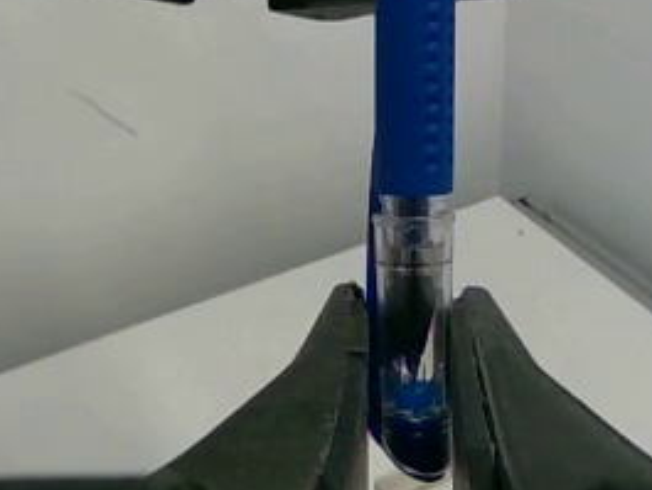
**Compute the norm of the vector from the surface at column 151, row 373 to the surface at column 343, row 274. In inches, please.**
approx 7.9 in

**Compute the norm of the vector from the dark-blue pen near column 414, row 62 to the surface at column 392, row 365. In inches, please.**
approx 1.5 in

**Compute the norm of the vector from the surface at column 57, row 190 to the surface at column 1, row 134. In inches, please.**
approx 2.9 in

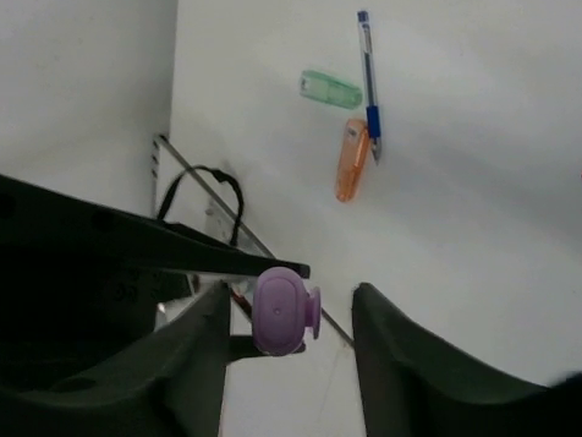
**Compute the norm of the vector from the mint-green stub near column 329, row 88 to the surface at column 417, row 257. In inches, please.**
approx 7.3 in

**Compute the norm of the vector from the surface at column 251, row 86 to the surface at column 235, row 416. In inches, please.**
approx 21.5 in

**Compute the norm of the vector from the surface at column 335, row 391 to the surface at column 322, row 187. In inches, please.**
approx 9.4 in

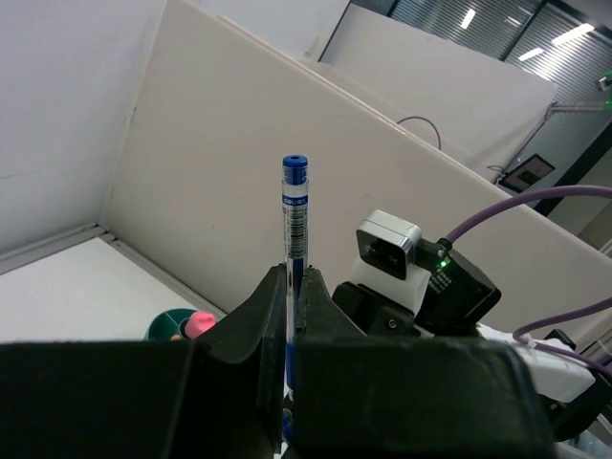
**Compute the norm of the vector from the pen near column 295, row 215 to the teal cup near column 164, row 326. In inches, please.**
approx 23.8 in

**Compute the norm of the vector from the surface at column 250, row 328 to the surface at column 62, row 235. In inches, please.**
approx 36.2 in

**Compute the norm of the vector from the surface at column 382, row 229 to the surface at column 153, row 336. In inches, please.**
approx 20.4 in

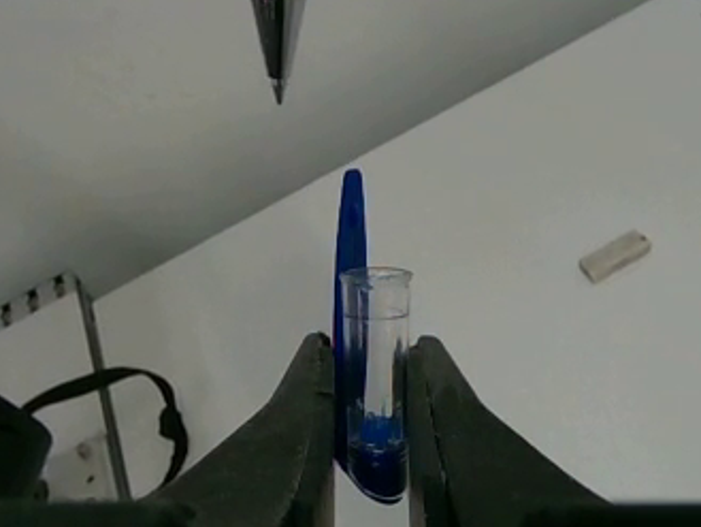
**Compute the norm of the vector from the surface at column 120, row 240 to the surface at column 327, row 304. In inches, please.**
approx 11.8 in

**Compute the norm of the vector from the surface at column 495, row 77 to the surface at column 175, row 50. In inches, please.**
approx 14.6 in

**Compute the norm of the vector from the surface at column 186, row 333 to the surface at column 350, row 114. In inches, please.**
approx 12.5 in

